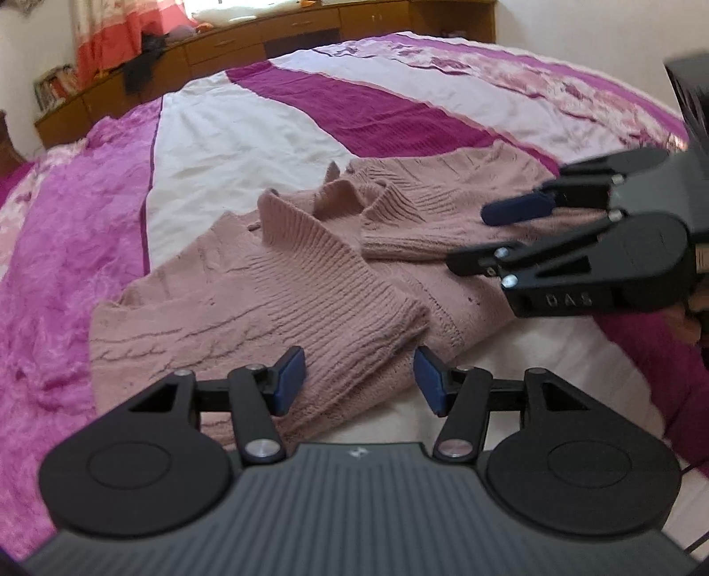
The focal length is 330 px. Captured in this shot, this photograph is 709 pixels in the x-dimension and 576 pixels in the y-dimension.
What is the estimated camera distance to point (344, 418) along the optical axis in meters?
0.147

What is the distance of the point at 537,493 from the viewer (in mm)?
42

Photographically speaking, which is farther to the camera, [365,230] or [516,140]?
[516,140]

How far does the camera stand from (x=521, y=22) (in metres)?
1.490

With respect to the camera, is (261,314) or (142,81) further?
(142,81)

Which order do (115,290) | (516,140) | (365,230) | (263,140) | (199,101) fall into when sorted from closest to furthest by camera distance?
(365,230)
(115,290)
(516,140)
(263,140)
(199,101)

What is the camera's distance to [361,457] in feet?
0.188

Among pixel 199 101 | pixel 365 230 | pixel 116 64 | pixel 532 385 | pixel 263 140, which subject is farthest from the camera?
pixel 116 64

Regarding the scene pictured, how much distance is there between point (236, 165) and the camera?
1.378 ft

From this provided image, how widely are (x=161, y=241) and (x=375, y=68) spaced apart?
701 millimetres

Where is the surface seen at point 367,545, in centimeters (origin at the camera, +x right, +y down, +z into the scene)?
(0.1, 4.1, 3.7)

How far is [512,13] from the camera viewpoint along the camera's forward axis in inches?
59.31

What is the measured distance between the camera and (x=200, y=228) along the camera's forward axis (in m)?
0.332

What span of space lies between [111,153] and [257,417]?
950mm

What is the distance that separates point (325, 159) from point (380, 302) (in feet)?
0.944

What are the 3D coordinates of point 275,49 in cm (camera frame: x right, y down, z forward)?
(-59.1, -157.4, 187.4)

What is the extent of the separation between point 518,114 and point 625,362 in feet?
1.426

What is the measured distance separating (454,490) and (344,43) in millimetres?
1590

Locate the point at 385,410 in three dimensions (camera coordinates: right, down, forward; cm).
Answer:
(1.3, 6.9, 15.4)

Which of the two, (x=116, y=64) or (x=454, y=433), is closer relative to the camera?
(x=454, y=433)

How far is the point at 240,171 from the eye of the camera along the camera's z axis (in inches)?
16.00

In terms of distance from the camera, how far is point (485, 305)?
0.595 ft

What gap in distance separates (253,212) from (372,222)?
6.18 inches
